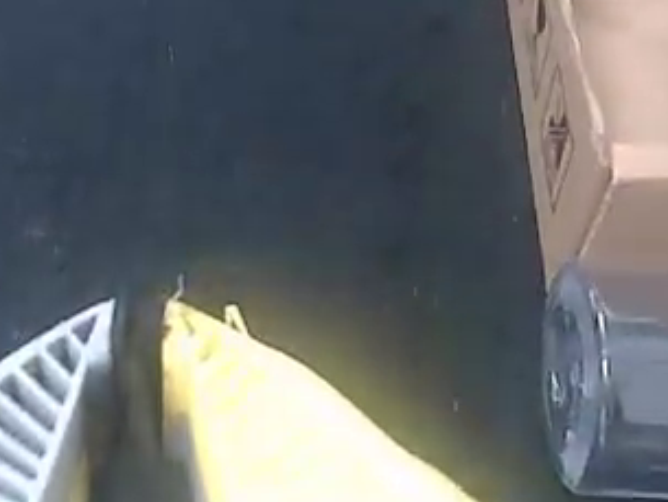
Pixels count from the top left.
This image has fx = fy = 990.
distance camera the point at 281,257
Use a full sentence. Answer: The point at 281,257 lies at roughly 23.0 centimeters from the camera.
distance camera the point at 338,270
Use a full sentence. Answer: The point at 338,270 lies at roughly 22.8 centimeters from the camera.
distance camera the point at 62,95
Use a full sentence. Answer: The point at 62,95 lies at roughly 25.6 centimeters from the camera.
distance camera the point at 509,369
Use a full sentence. Answer: The point at 509,369 lies at roughly 21.6 centimeters from the camera.
